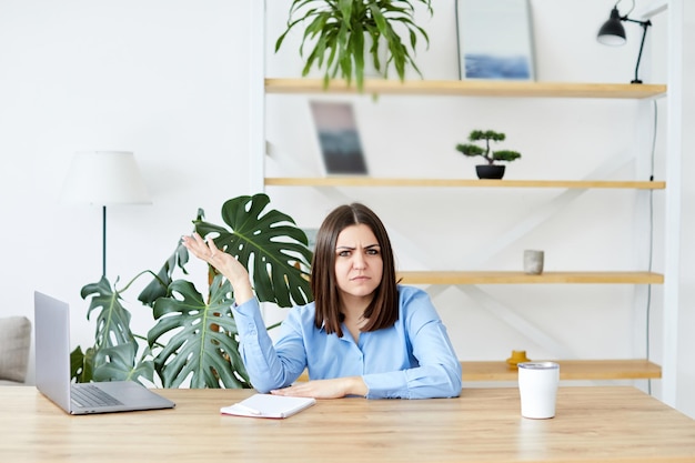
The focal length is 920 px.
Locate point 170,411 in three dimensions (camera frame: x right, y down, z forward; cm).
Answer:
(-35, 36, 183)

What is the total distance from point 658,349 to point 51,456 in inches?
120

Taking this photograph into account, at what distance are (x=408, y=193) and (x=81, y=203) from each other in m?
1.32

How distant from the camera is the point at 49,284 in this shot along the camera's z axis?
3855 mm

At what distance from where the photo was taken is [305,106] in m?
3.82

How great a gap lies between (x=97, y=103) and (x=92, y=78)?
11 cm

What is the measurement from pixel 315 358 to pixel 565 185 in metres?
1.71

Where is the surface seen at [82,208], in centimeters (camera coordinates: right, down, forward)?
(-111, -10, 385)

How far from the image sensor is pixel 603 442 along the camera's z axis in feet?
5.27

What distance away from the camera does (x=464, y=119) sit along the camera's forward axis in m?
3.88

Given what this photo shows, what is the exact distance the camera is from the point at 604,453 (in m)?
1.53

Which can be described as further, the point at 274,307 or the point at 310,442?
the point at 274,307

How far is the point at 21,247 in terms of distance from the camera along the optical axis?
151 inches

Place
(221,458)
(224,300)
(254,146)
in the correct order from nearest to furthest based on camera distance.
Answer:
(221,458) < (224,300) < (254,146)

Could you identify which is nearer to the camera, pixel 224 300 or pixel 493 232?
pixel 224 300

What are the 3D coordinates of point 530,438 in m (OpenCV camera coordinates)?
(0.32, 0.37, 1.64)

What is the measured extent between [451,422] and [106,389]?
77cm

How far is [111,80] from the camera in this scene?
3.83 m

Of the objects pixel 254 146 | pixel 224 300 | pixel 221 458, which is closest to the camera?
pixel 221 458

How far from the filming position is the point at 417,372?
2012mm

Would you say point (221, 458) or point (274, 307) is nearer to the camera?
point (221, 458)

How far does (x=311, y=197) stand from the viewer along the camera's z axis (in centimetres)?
384

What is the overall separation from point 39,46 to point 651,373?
2.83 m
